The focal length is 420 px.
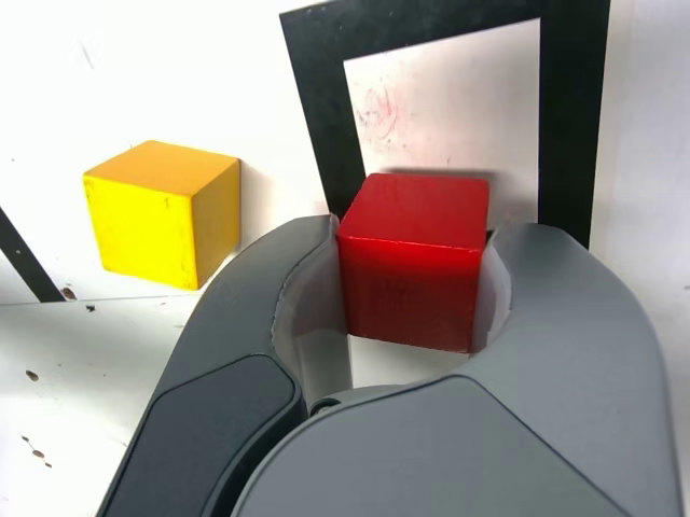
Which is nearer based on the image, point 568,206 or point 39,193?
point 568,206

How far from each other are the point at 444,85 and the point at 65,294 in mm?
230

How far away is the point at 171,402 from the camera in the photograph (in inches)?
2.75

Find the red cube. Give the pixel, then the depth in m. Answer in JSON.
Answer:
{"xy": [416, 257], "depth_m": 0.110}

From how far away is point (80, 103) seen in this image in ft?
0.560

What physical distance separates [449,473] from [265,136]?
5.49 inches

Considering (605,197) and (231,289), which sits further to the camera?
(605,197)

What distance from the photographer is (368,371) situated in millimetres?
221

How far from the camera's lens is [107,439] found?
321 mm

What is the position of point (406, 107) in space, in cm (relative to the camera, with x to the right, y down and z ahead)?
(2.3, -5.3, 14.6)

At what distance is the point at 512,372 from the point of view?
0.208 ft

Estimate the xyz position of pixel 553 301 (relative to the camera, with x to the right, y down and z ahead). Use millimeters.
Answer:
(39, 8, 76)

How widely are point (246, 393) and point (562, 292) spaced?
6.0 cm

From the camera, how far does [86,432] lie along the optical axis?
0.322m

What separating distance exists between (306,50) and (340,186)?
0.166ft

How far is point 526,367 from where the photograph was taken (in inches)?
2.52

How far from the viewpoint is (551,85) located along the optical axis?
0.133 m
